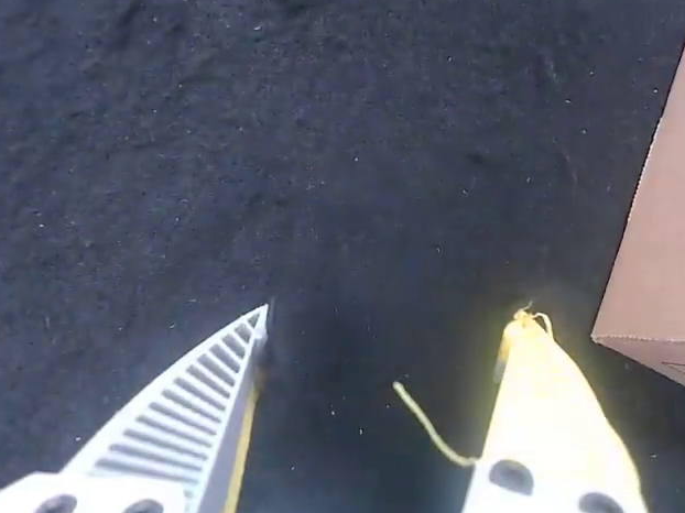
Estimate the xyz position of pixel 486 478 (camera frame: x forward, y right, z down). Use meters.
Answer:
(0.077, 0.022, 0.034)

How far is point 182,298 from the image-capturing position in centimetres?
16.7

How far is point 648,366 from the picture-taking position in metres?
0.201

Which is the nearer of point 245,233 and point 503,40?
point 245,233

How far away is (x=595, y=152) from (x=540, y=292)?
0.211 ft

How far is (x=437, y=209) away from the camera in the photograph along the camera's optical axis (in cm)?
19.1

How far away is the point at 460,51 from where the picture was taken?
201mm

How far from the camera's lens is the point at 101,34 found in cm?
17.1

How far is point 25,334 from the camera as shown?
0.510 feet

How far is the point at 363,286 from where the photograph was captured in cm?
18.1

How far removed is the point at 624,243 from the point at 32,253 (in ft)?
0.717

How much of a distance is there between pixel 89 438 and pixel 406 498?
107 mm

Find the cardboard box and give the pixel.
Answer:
(654, 248)

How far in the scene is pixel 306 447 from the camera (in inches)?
6.72

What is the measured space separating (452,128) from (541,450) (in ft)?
0.459

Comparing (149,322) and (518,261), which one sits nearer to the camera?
(149,322)

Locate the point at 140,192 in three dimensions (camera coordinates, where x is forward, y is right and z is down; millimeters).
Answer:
(168, -68, -22)
